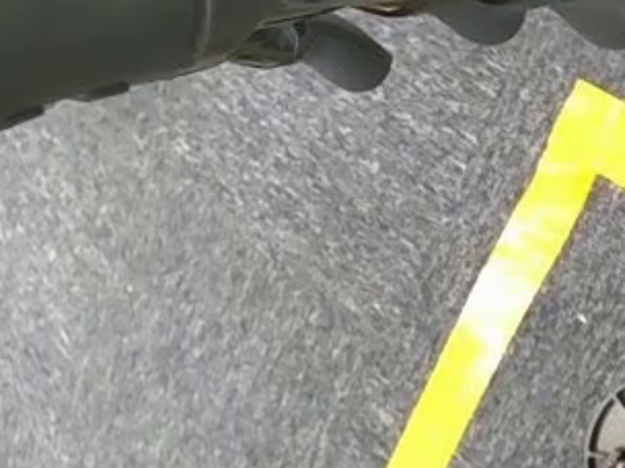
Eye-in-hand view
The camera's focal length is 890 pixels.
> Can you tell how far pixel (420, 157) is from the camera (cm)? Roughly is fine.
77 cm
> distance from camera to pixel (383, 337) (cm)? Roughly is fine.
79 cm
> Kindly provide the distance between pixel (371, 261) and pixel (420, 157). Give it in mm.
108 mm
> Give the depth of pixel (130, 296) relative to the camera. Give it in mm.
1113 mm
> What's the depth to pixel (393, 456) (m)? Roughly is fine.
0.78 m
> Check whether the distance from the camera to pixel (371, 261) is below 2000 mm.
Yes
